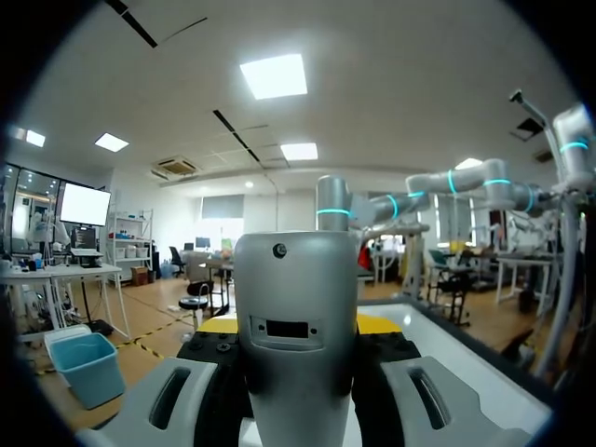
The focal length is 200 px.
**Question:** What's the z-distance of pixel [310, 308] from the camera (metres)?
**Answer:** 0.065 m.

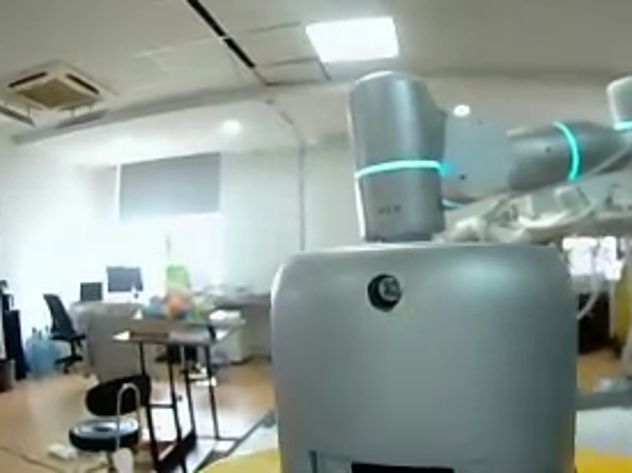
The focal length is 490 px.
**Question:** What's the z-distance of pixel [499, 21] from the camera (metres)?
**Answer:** 2.928 m.

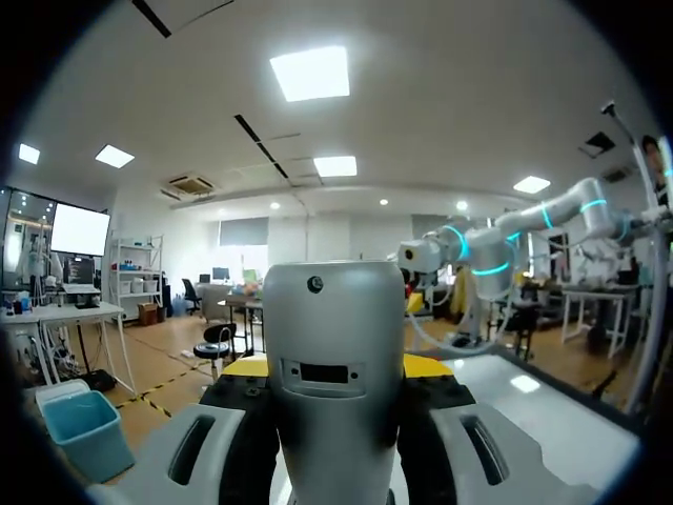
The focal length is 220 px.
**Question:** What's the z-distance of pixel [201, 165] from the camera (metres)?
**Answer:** 2.652 m.

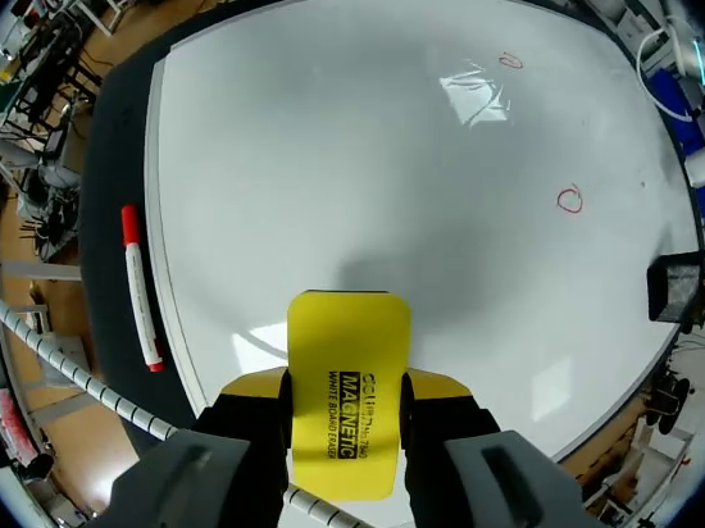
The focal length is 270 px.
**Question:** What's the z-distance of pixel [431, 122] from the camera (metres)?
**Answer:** 0.185 m.

